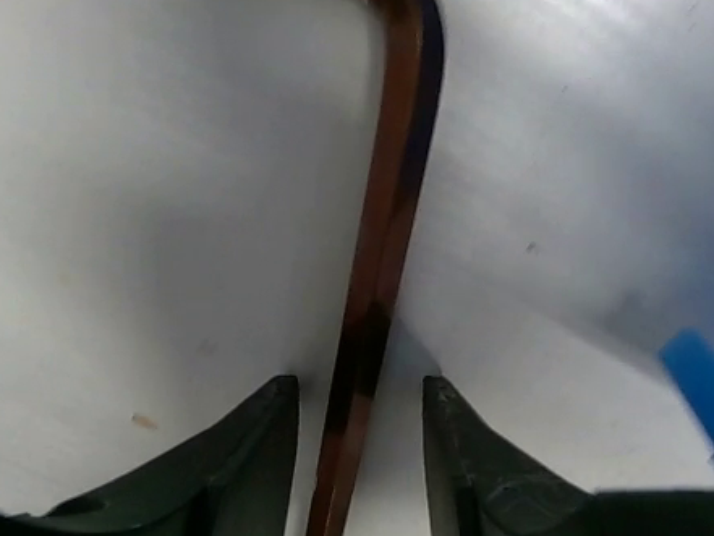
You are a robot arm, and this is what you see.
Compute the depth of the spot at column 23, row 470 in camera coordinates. 0.166 metres
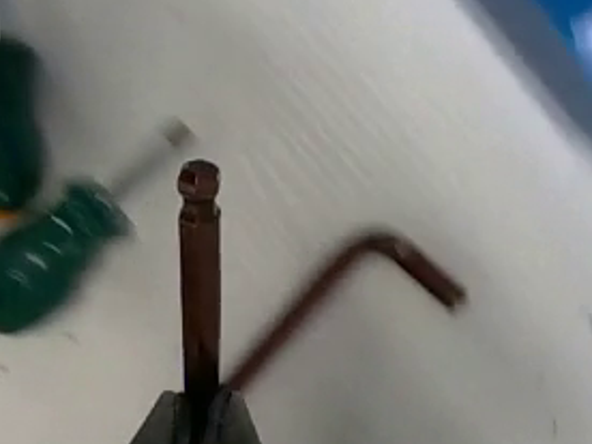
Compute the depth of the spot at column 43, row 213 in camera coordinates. 0.276 metres
